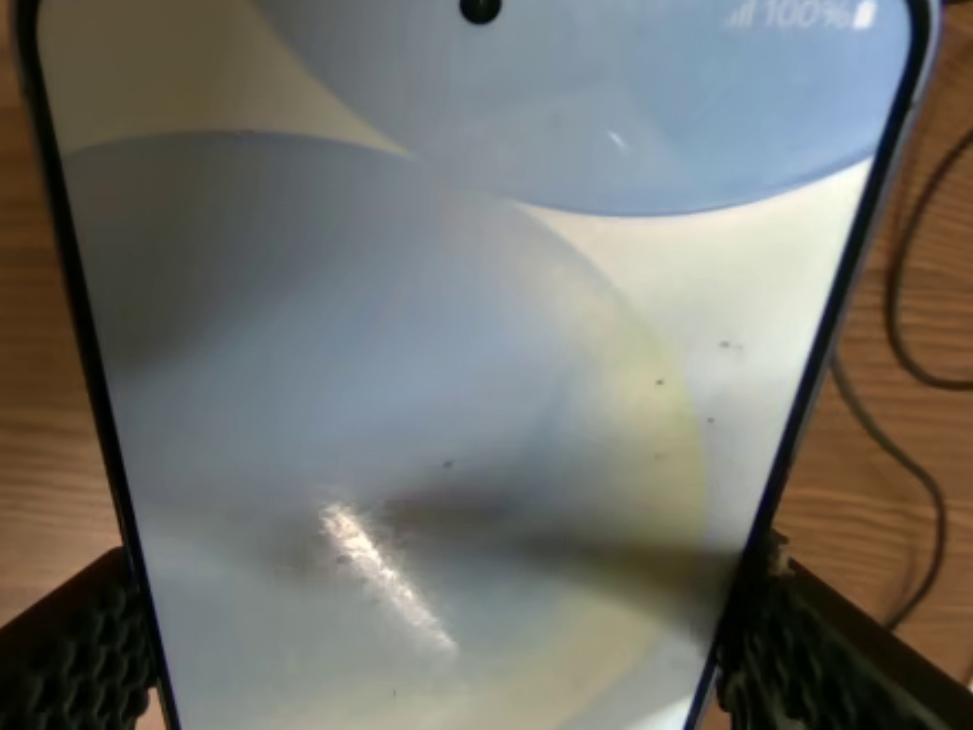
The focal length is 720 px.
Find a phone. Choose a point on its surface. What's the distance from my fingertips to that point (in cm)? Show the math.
Where the fingertips would meet: at (402, 587), depth ≈ 9.5 cm
Phone: at (467, 173), depth ≈ 6.2 cm
Forward = object depth − fingertip depth = 6.2 − 9.5 = -3.3 cm
Right of the fingertips ≈ 0.6 cm
Down from the fingertips ≈ -4.8 cm
Distance = √(forward² + right² + down²) = √((-3.3)² + 0.6² + (-4.8)²) = 5.9 cm
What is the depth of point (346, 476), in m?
0.08
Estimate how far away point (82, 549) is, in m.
0.27
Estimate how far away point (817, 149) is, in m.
0.06
